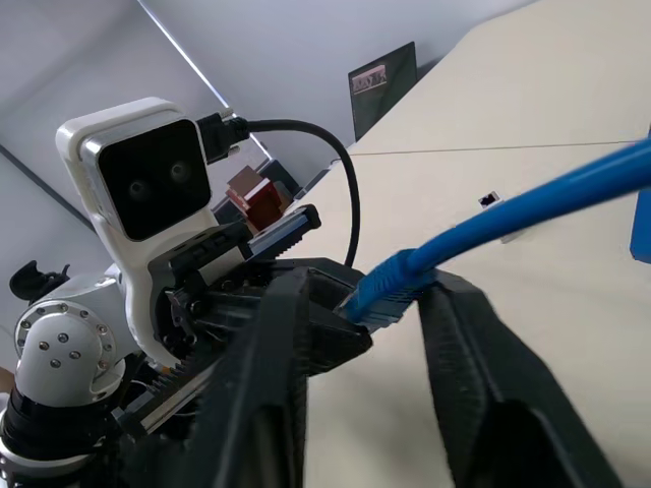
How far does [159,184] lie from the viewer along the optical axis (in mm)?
147

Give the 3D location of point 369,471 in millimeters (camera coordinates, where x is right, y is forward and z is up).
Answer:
(31, 246, -138)

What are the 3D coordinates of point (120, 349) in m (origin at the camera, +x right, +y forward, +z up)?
(-0.117, 0.235, -0.060)

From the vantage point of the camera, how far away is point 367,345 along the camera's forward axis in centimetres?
10.7

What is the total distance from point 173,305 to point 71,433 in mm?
160

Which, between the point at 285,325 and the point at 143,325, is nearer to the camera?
the point at 285,325

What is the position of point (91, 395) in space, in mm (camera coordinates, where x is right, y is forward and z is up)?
(-137, 239, -89)

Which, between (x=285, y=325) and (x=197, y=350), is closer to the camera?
(x=285, y=325)

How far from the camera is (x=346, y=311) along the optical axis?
107mm

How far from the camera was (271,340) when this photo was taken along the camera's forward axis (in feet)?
0.225

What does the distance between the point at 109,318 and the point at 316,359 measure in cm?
16.3

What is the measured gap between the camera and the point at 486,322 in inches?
2.83

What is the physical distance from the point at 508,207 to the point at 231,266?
11.7 cm

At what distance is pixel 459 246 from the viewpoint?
70 mm

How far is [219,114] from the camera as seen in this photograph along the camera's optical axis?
0.588 feet

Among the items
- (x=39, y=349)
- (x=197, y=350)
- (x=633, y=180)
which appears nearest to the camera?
(x=633, y=180)

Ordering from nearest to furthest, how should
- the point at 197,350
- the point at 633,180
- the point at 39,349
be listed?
the point at 633,180 → the point at 197,350 → the point at 39,349

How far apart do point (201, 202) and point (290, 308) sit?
10.1 cm

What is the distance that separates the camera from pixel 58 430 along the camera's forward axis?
240mm

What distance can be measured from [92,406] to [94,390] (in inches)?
0.54

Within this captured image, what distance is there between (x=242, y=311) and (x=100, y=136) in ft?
0.246

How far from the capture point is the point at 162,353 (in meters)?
0.166
